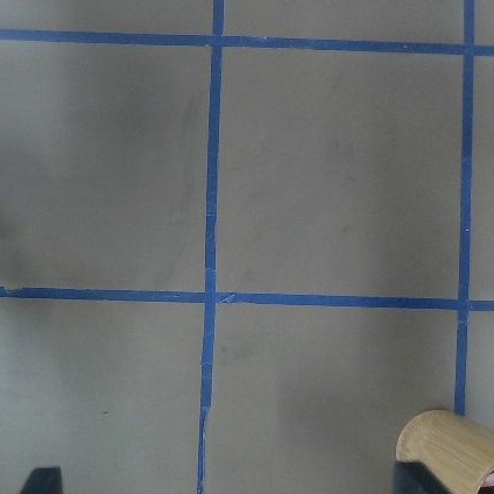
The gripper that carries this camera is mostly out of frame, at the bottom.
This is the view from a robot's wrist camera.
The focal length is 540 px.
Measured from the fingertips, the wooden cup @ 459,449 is thirty-four centimetres away.
